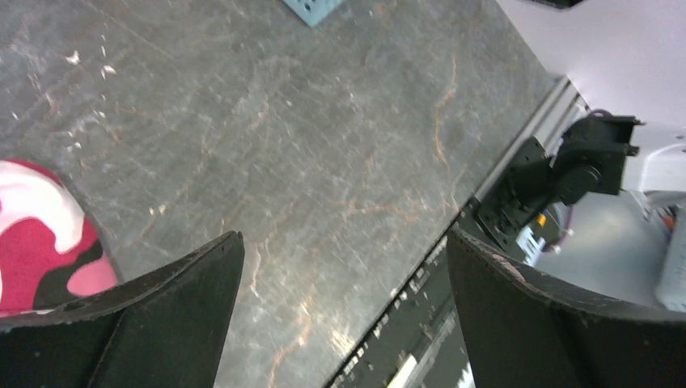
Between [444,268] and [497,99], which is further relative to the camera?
[497,99]

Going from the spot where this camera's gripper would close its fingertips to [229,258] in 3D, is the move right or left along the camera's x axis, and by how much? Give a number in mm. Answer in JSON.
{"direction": "left", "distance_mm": 43}

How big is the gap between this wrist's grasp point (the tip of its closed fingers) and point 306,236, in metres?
0.20

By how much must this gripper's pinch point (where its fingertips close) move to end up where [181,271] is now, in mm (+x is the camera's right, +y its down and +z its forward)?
(-46, 3, -49)

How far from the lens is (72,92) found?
0.914ft

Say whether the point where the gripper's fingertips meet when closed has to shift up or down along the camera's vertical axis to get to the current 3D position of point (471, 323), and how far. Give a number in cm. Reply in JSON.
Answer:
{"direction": "down", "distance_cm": 2.5}

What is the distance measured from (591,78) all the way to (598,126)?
317 mm

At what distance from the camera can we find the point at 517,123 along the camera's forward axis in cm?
54.4

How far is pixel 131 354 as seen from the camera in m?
0.07

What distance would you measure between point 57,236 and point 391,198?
0.29m

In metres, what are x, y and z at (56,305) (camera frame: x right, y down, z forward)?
(-0.183, 0.069, 0.217)

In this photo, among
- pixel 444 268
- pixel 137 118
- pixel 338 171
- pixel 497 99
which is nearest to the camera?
pixel 137 118

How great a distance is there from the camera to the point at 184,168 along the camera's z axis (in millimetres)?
304

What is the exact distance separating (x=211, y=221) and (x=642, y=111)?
2.385ft

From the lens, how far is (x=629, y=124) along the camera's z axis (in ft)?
1.21

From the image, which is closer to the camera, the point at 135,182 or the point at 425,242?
the point at 135,182

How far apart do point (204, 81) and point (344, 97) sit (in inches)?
5.90

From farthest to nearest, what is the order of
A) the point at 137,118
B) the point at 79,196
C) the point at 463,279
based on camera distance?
1. the point at 137,118
2. the point at 79,196
3. the point at 463,279

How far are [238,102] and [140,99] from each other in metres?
0.08

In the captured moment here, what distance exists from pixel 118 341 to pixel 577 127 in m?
0.47

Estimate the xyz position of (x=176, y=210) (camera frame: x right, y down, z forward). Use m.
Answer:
(-0.144, 0.013, 0.293)

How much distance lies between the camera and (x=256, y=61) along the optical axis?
0.36 meters

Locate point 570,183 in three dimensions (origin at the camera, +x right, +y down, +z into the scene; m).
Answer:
(0.251, -0.013, 0.393)

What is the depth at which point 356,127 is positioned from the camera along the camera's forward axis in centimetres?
40.0

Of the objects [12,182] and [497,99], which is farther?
[497,99]

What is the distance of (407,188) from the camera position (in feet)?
1.35

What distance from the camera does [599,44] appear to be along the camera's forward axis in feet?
1.92
